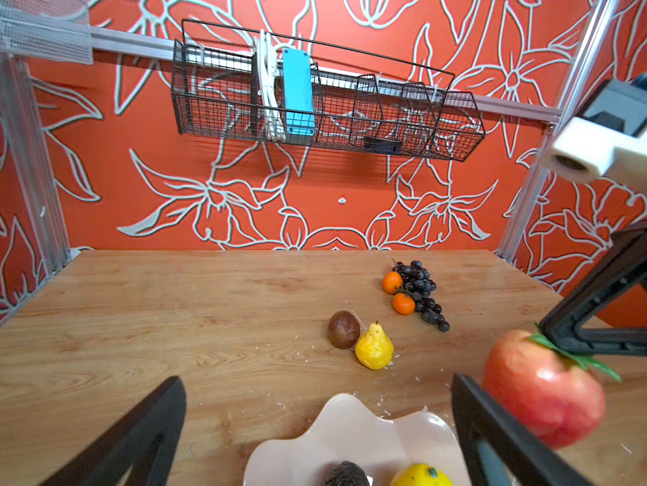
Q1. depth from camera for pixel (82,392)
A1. 327 mm

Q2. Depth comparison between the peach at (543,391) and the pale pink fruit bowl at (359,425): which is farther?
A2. The pale pink fruit bowl

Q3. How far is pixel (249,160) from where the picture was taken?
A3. 606 mm

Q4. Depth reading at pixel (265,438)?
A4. 312 mm

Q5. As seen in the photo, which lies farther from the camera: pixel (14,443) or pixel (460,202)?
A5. Pixel (460,202)

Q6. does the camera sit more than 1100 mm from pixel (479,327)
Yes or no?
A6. No

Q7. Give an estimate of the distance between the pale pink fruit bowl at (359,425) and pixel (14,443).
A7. 349 mm

